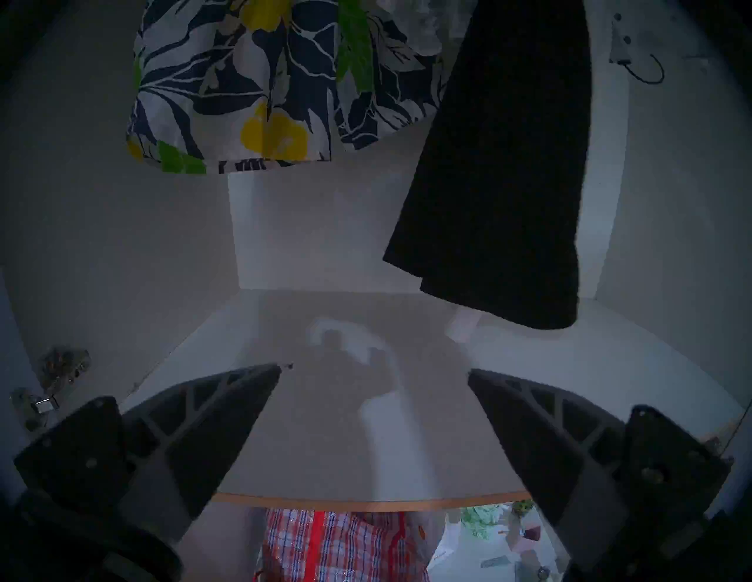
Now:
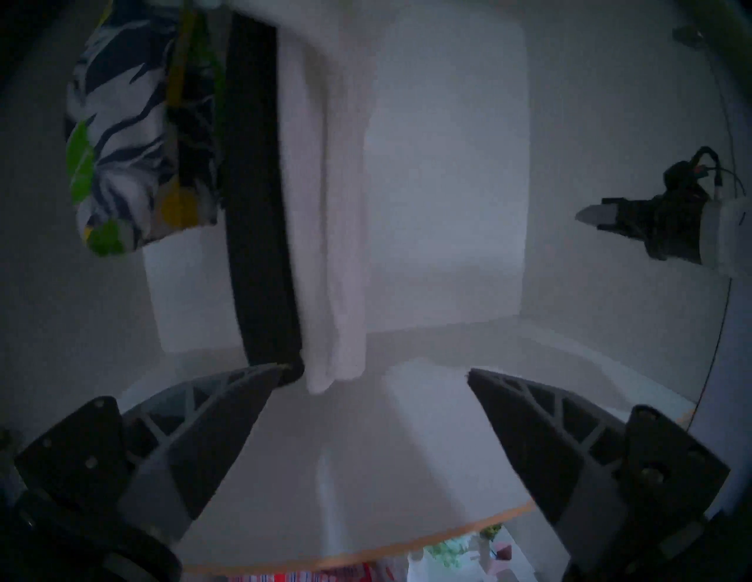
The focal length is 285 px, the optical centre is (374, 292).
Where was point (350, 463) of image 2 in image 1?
[432, 411]
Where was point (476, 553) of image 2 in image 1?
[505, 528]
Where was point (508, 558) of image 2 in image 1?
[536, 538]
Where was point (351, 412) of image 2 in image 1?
[430, 365]
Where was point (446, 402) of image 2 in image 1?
[526, 370]
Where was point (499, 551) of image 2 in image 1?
[528, 530]
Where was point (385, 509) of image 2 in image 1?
[470, 459]
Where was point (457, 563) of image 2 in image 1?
[485, 534]
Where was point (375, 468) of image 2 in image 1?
[458, 420]
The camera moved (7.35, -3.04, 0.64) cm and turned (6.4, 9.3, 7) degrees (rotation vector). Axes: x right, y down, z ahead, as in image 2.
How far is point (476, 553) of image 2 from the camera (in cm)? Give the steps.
Match in image 1: (505, 528)
Lens distortion: too large to triangulate
Depth by eye ≈ 85.7 cm
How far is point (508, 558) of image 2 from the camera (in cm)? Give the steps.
Match in image 1: (536, 538)
Lens distortion: too large to triangulate
Depth by eye ≈ 80.0 cm
